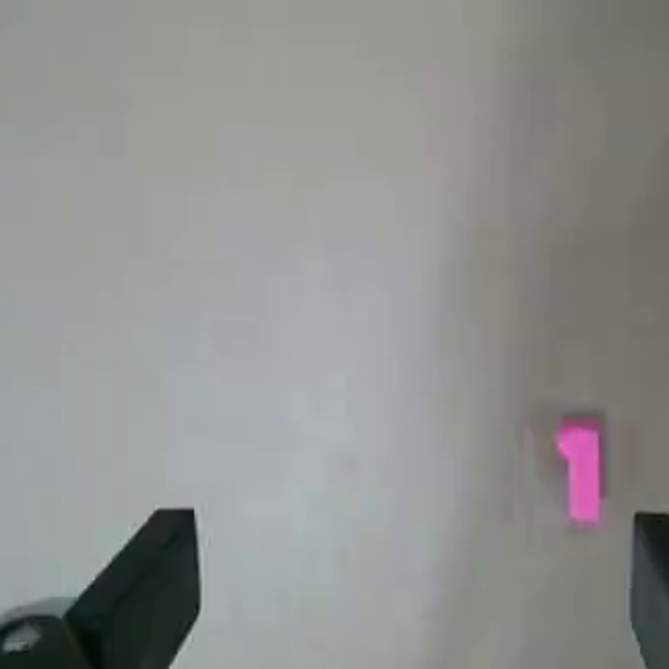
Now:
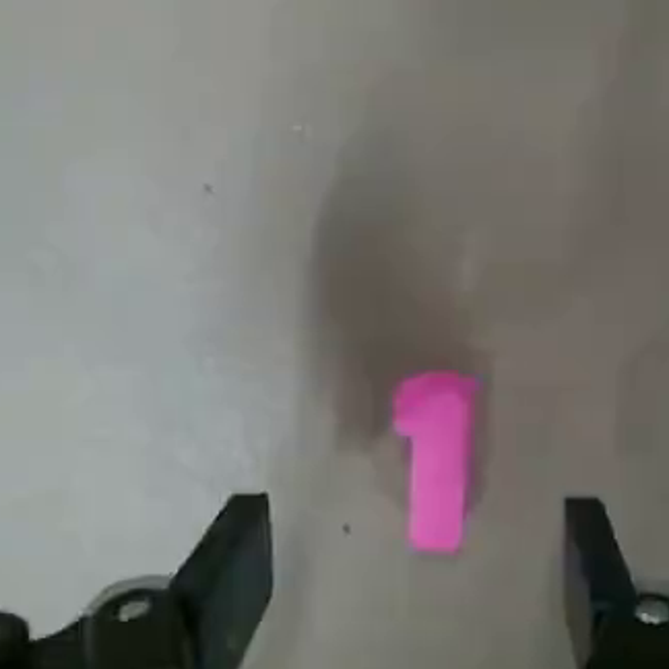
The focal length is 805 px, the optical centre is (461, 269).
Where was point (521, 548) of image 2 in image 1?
[633, 527]
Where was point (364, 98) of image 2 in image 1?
[531, 280]
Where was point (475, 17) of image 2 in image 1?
[589, 235]
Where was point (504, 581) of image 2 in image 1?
[625, 548]
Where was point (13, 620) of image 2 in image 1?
on the gripper
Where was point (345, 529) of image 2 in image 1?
[530, 523]
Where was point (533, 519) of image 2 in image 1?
[639, 509]
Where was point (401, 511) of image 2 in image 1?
[562, 510]
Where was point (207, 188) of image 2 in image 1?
[446, 333]
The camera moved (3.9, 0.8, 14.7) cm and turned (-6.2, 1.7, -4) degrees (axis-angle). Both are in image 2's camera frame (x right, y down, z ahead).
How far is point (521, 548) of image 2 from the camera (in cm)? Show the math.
Match in image 1: (633, 527)
Lens distortion: small
With the camera's turn undone = (633, 527) rotated by (6.2, -1.7, 4) degrees = (589, 443)
Parallax in y = 443 - 548 = -105 px
Pixels from centre = 443 - 269 = 174 px
Depth = (focal length * move down - pixels from centre * move ahead) / parallax = (805 * 0.8 - 174 * 14.7) / (-105) = (644 - 2557.8) / (-105) = -1913.8 / (-105) = 18.2 cm
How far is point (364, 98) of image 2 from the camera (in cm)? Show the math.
Match in image 1: (531, 280)
Lens distortion: small
With the camera's turn undone = (531, 280) rotated by (6.2, -1.7, 4) degrees = (509, 197)
Parallax in x = 509 - 364 = 145 px
Pixels from centre = 509 - 461 = 48 px
Depth = (focal length * move right - pixels from centre * move ahead) / parallax = (805 * 3.9 - 48 * 14.7) / 145 = (3139.5 - 705.6) / 145 = 2433.9 / 145 = 16.8 cm
